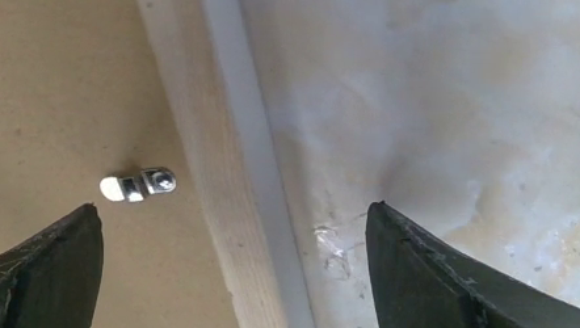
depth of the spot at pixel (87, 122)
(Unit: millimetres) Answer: 161 millimetres
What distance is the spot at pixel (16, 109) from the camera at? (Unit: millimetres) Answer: 165 millimetres
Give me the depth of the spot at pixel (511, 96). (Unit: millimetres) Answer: 133 millimetres
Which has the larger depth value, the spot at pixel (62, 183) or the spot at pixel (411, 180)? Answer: the spot at pixel (62, 183)
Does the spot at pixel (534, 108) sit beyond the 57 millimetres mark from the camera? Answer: yes
